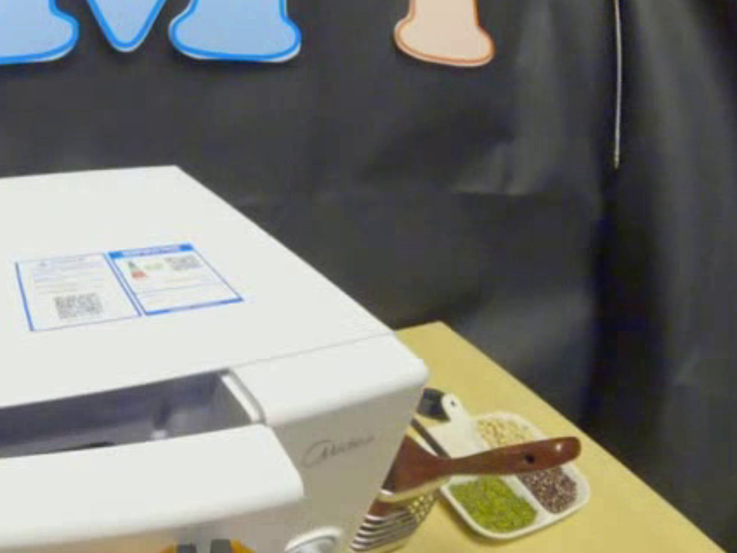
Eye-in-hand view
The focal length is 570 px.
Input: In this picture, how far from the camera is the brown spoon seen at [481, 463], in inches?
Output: About 13.0 in from the camera.
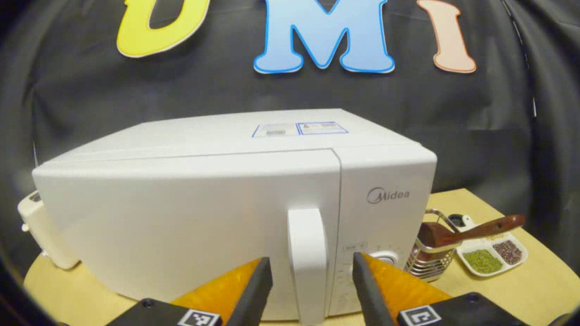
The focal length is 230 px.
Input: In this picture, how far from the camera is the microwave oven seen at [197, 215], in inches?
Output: About 5.9 in from the camera.
